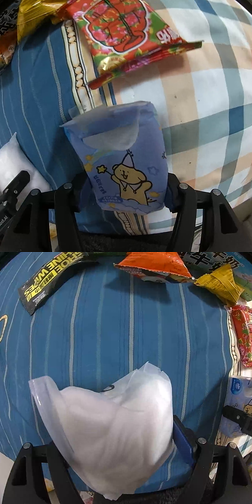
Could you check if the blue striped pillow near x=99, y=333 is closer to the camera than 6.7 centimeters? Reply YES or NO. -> NO
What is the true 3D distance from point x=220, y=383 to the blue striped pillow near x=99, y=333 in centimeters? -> 17.4 centimeters
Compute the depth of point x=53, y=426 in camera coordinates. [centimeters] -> 6.8 centimeters
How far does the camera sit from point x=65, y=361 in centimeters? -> 12.5 centimeters
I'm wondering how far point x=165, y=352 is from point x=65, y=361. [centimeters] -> 11.4 centimeters
